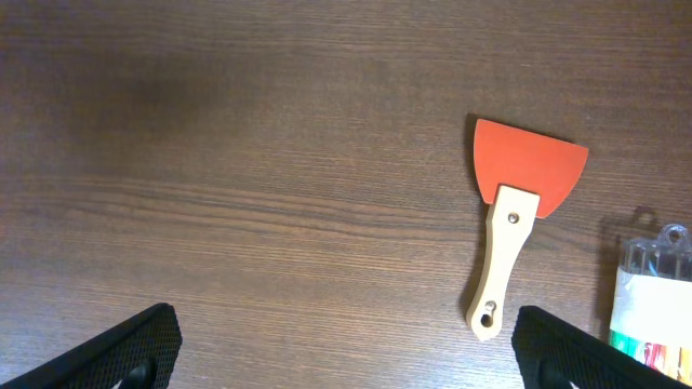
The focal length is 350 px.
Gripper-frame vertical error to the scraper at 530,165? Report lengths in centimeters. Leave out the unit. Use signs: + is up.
-3.3
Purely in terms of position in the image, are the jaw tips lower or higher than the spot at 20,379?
Higher.
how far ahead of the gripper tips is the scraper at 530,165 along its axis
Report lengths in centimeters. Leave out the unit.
21.4
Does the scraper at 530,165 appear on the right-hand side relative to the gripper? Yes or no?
Yes.
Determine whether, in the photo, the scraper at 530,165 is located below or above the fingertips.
Above.
